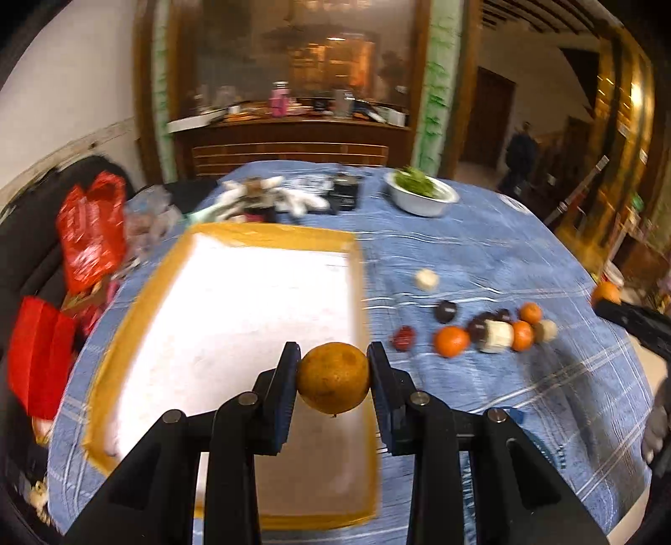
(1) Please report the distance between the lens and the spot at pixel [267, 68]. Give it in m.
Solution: 0.948
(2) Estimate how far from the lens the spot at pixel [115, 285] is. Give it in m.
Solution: 0.552
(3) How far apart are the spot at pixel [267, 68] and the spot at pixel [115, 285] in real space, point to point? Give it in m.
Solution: 1.204
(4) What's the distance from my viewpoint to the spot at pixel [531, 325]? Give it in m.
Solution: 0.268
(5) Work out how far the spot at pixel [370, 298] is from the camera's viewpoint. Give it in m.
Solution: 0.302
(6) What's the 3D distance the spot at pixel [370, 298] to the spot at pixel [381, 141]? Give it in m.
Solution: 1.050
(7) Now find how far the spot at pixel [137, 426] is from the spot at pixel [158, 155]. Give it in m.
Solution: 1.646
